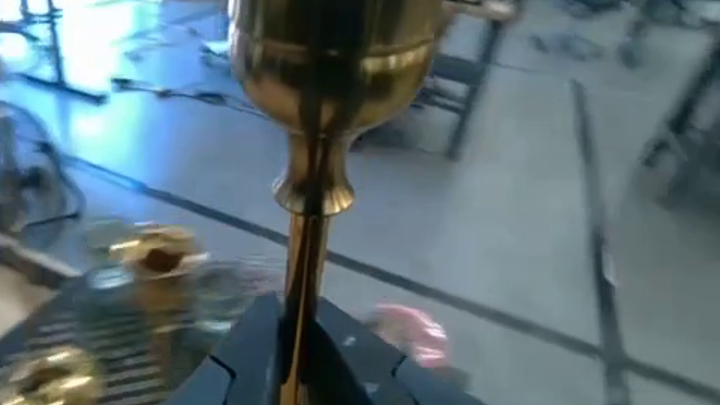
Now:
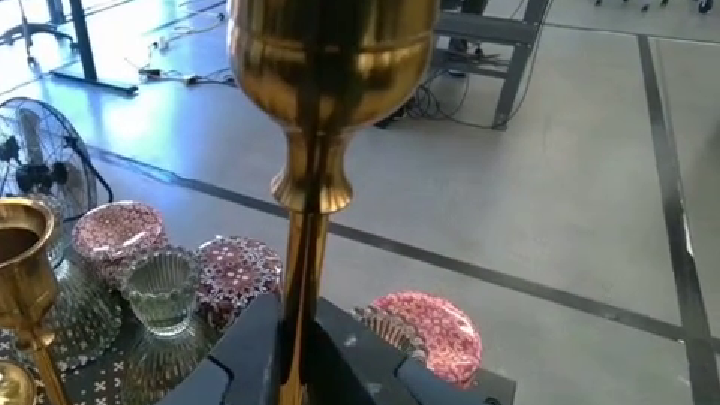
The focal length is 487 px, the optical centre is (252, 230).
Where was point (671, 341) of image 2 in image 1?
[590, 359]
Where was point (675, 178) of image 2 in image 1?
[601, 213]
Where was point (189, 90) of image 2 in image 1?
[160, 102]
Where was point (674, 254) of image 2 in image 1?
[596, 282]
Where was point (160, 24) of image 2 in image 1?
[131, 34]
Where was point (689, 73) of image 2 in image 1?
[615, 119]
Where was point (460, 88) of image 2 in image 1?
[418, 119]
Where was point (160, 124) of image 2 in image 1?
[130, 134]
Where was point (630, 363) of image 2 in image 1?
[557, 379]
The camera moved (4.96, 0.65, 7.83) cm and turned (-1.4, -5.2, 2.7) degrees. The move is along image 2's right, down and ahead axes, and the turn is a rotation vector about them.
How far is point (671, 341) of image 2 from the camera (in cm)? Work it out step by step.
Match in image 1: (590, 359)
Lens distortion: small
With the camera's turn undone = (590, 359) rotated by (1.4, 5.2, -2.7) degrees = (664, 337)
Disparity in x = 664 - 671 = -7 px, too small to triangulate
Depth ~ 152.7 cm
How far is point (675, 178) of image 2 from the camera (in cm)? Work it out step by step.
Match in image 1: (601, 213)
Lens distortion: small
With the camera's turn undone = (601, 213) rotated by (1.4, 5.2, -2.7) degrees = (672, 181)
Disparity in x = 672 - 675 = -3 px, too small to triangulate
Depth ~ 227.3 cm
